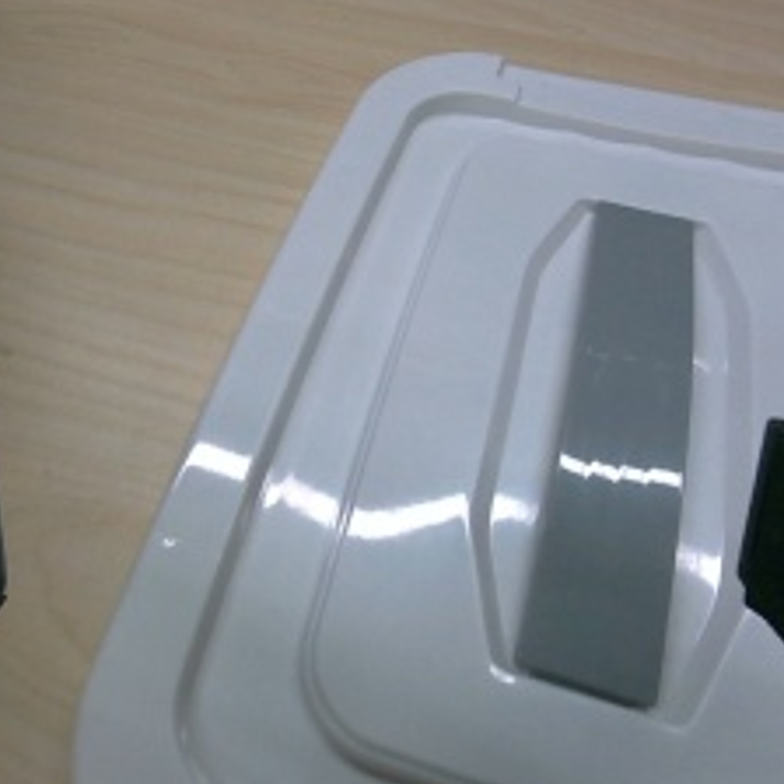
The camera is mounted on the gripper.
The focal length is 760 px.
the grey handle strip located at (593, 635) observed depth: 14 cm
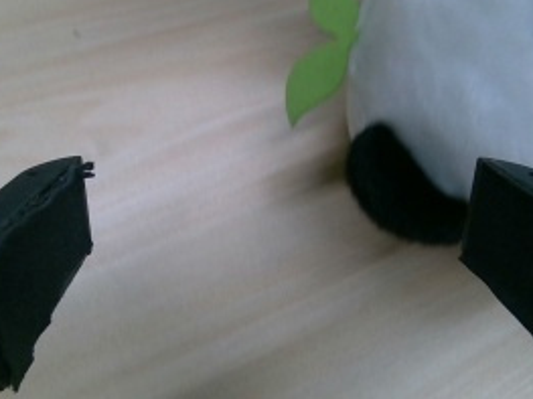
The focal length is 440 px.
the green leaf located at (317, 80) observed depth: 16 cm
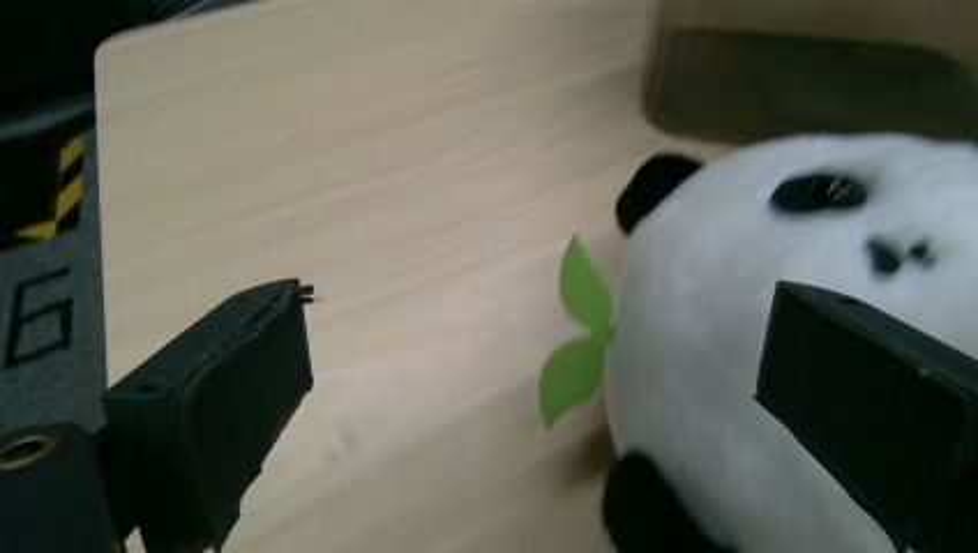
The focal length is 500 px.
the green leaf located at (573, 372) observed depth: 16 cm
